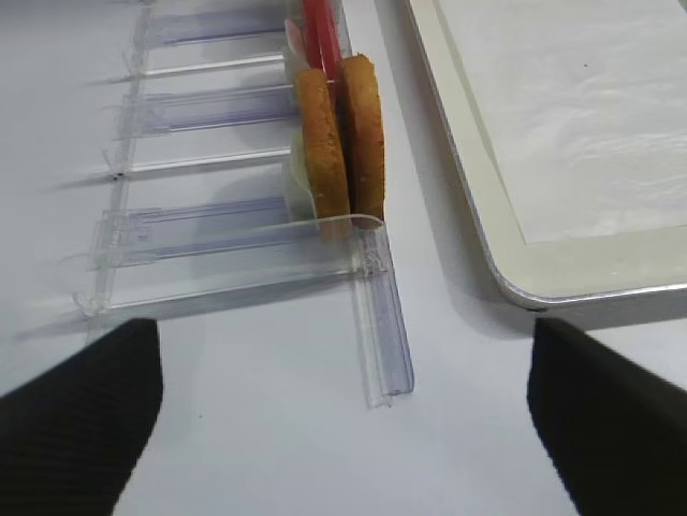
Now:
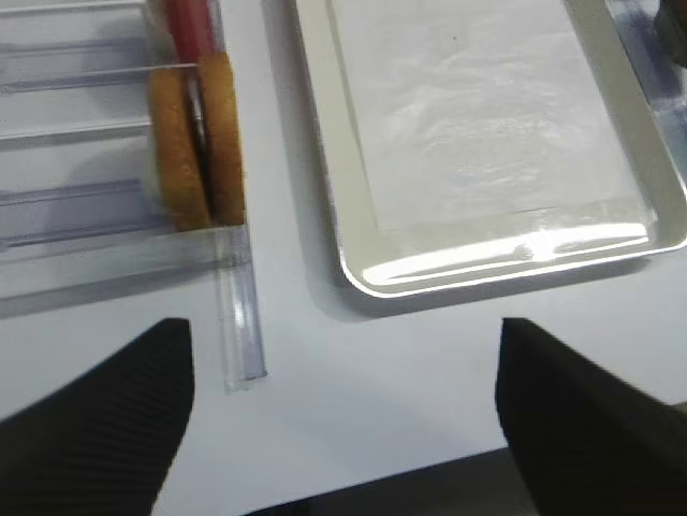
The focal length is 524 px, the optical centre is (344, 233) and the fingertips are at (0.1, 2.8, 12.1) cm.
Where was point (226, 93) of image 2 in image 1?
[368, 77]
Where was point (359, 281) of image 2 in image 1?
[513, 286]
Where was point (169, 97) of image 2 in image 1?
[315, 81]
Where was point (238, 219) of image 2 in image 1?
[378, 211]
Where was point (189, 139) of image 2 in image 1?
[333, 117]
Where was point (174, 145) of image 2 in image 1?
[320, 121]
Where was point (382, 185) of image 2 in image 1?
[525, 198]
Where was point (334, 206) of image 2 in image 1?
[475, 210]
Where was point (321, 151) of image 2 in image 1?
[457, 160]
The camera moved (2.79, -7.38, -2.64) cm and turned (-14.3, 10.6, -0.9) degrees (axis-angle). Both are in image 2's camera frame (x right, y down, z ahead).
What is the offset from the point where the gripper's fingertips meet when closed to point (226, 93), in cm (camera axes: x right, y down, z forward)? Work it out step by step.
Match in image 1: (368, 77)
Lens distortion: small
Without the rotation = (368, 77) rotated by (14.3, -10.6, 0.9) degrees = (271, -83)
Disparity in y = -83 - 93 = -176 px
Pixels from centre = -83 - 233 = -316 px
Depth = (focal length * move down - pixels from centre * move ahead) / disparity = (524 * (-7.38) - (-316) * (-2.64)) / (-176) = (-3867.12 - 834.24) / (-176) = -4701.36 / (-176) = 26.7 cm
Right of the camera = (x - centre x) * depth / focal length = (226 - 344) * 26.7 / 524 = -6.0 cm
Down from the camera = (y - centre y) * depth / focal length = (93 - 233) * 26.7 / 524 = -7.1 cm
From the fingertips = (right, down, depth) - fingertips = (-6.0, -7.1, 26.7) - (0.1, 2.8, 12.1) = (-6.1, -9.9, 14.6) cm
Between the fingers? no
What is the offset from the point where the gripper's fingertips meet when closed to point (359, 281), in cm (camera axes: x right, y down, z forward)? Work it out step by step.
Match in image 1: (513, 286)
Lens distortion: small
Without the rotation = (513, 286) rotated by (14.3, -10.6, 0.9) degrees = (411, 156)
Disparity in y = 156 - 281 = -125 px
Pixels from centre = 156 - 233 = -77 px
Depth = (focal length * move down - pixels from centre * move ahead) / disparity = (524 * (-7.38) - (-77) * (-2.64)) / (-125) = (-3867.12 - 203.28) / (-125) = -4070.4 / (-125) = 32.6 cm
Right of the camera = (x - centre x) * depth / focal length = (359 - 344) * 32.6 / 524 = 0.9 cm
Down from the camera = (y - centre y) * depth / focal length = (281 - 233) * 32.6 / 524 = 3.0 cm
From the fingertips = (right, down, depth) - fingertips = (0.9, 3.0, 32.6) - (0.1, 2.8, 12.1) = (0.8, 0.2, 20.5) cm
Between the fingers? no
